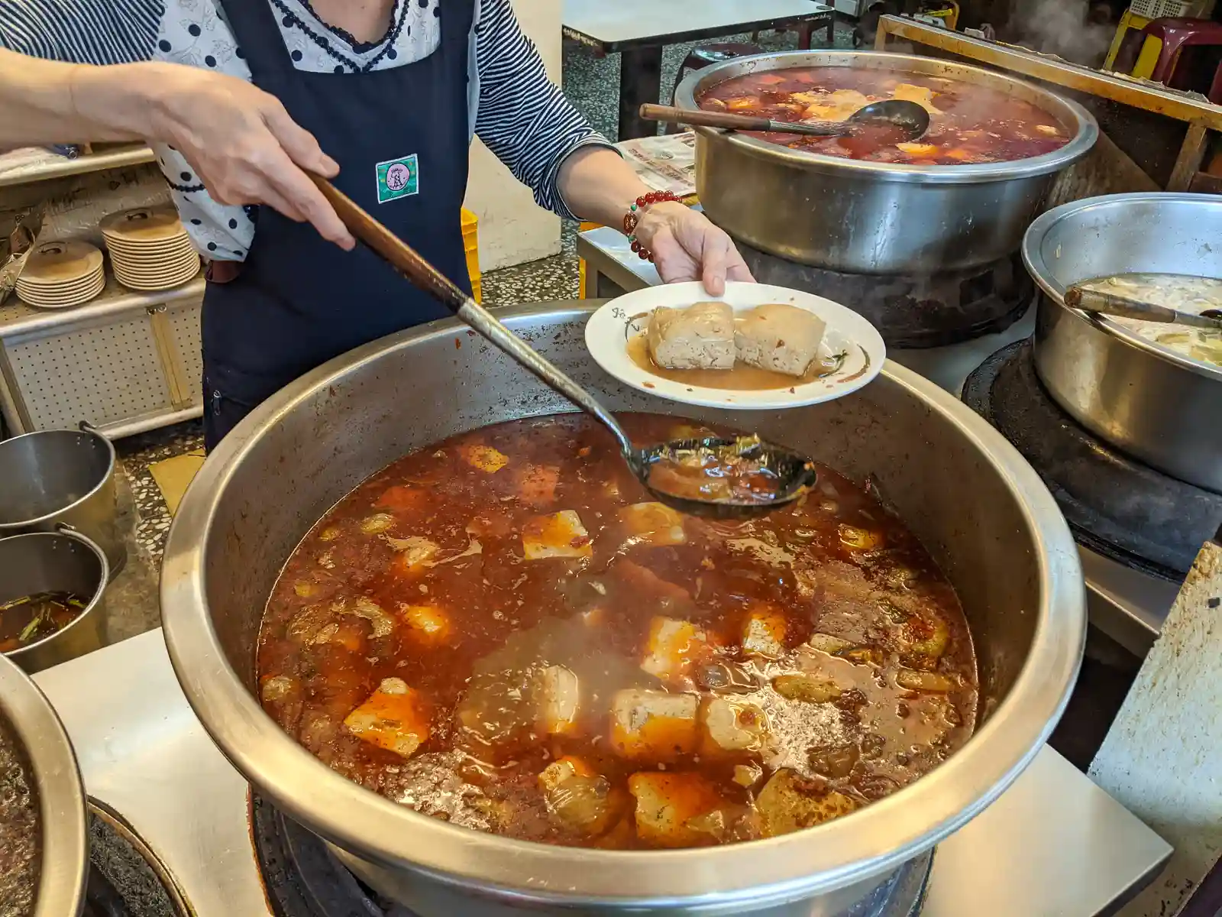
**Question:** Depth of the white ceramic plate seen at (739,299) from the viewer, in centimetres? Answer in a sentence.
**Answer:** The range from the camera to the white ceramic plate seen at (739,299) is 99 centimetres.

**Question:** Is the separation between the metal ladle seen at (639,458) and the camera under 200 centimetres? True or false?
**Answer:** True

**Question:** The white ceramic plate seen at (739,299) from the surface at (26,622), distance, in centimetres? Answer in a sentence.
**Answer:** Going straight from the white ceramic plate seen at (739,299) to the surface at (26,622) covers 94 centimetres.

